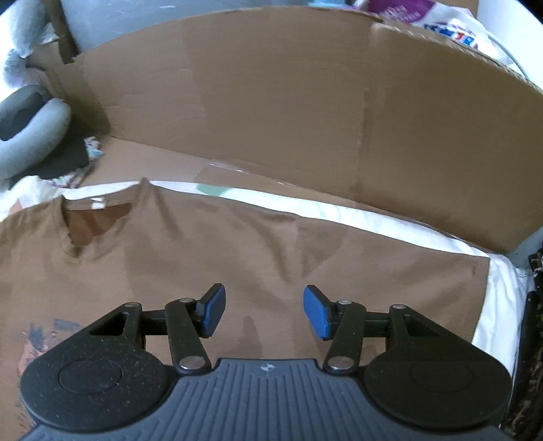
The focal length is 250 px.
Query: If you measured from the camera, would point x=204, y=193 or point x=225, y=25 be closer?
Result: Point x=225, y=25.
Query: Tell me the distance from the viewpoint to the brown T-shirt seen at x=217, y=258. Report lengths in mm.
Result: ~244mm.
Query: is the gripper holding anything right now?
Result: no, nothing between the fingers
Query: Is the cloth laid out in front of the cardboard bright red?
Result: No, that cloth is brown or tan.
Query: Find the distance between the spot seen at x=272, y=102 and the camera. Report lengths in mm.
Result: ~237mm.
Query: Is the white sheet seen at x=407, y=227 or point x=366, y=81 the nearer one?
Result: Point x=366, y=81.
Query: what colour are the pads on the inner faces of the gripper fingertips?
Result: The fingertip pads are blue.
